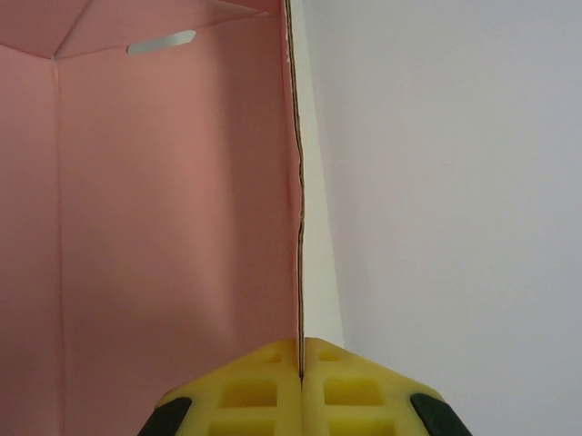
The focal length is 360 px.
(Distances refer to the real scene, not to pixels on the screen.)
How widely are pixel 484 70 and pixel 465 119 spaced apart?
5.5 cm

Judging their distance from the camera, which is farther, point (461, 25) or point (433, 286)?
point (433, 286)

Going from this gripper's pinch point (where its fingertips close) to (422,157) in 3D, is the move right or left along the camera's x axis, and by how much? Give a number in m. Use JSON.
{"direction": "right", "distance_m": 0.160}

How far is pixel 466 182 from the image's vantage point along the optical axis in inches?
16.74

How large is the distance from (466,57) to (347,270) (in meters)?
0.30

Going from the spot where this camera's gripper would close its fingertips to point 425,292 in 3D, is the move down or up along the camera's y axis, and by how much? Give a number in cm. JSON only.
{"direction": "down", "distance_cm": 6.4}

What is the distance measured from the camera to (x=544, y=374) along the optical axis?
1.417 ft

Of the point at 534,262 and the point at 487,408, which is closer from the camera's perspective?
the point at 534,262

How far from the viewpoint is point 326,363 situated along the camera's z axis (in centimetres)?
7.6

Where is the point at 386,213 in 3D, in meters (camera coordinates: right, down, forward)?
(0.123, -0.006, 0.469)

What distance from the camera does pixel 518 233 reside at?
41.2cm

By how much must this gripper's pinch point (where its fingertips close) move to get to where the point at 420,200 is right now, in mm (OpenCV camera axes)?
(161, -58, 356)

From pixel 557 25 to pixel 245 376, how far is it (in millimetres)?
464

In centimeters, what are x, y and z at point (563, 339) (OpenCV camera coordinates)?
(31.9, 14.4, 41.5)

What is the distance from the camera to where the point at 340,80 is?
1.493 ft

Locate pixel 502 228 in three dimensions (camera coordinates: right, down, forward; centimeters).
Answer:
(24.9, 1.3, 41.8)

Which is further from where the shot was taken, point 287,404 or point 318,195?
point 318,195

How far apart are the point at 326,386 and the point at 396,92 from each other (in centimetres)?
42.7

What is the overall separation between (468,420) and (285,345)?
1.725 feet

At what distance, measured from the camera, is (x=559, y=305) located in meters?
0.41

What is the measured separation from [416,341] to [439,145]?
266 millimetres

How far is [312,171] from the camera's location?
0.45m

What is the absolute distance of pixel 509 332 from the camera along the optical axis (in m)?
0.44

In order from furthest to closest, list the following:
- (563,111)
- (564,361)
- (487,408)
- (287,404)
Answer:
(487,408) → (564,361) → (563,111) → (287,404)

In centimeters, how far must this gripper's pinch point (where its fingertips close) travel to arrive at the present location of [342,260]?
41.9

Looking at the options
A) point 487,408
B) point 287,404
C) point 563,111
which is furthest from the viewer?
point 487,408

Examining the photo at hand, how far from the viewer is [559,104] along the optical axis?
1.225 ft
